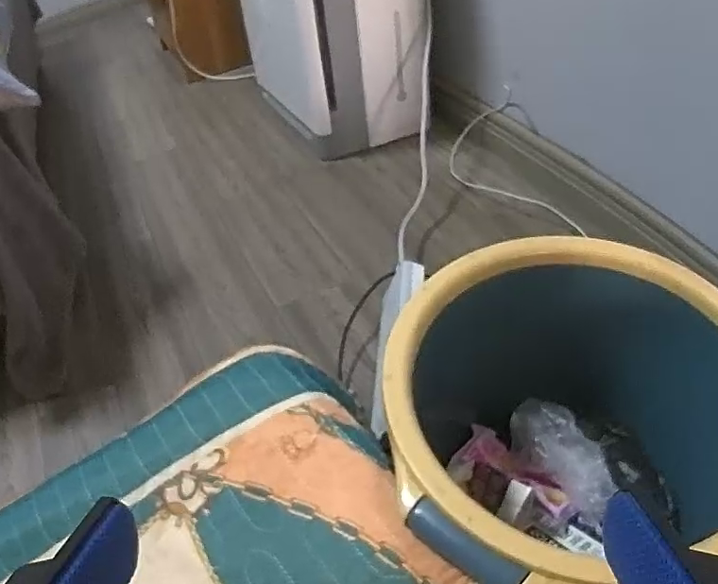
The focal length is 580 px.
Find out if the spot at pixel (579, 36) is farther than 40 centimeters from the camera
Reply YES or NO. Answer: YES
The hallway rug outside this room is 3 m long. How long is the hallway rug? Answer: The hallway rug is 3 m long.
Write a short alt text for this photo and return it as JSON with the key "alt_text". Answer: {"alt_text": "A robot gripper's view of an open bin with some trash in it, next to a patterned quilted fabric, with white cords along the wall."}
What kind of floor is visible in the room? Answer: Grey wood-look flooring
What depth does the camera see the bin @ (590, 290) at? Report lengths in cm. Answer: ~41.3 centimeters
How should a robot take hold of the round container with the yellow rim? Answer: Grip it firmly by the rim and keep it upright so the trash inside doesn't spill out.
